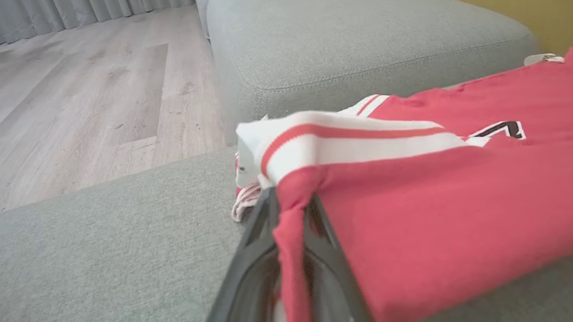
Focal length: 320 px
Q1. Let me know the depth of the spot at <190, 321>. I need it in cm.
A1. The depth is 14.8 cm.

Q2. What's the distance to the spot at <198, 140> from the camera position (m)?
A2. 1.014 m, roughly.

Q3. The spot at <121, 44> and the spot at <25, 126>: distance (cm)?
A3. Best guess: 108.3 cm.

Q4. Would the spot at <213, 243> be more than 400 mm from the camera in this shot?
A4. nope

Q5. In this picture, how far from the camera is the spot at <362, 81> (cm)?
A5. About 48.8 cm.

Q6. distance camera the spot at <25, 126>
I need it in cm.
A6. Depth: 127.7 cm.

